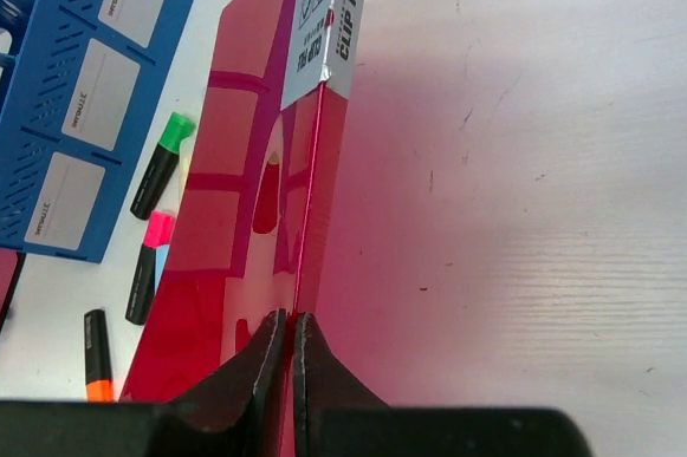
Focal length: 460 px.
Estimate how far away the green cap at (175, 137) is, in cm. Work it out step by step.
Actual span ~ 3.4 cm
Opposite edges: (169, 150), (186, 117)
Span in pixels = sqrt((186 - 169)**2 + (150 - 117)**2) = 37 px
Depth = focal length * actual span / span in pixels = 460 * 3.4 / 37 = 42.3 cm
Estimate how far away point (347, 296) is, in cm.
31.6
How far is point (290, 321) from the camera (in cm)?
13.6
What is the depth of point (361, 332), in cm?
30.6
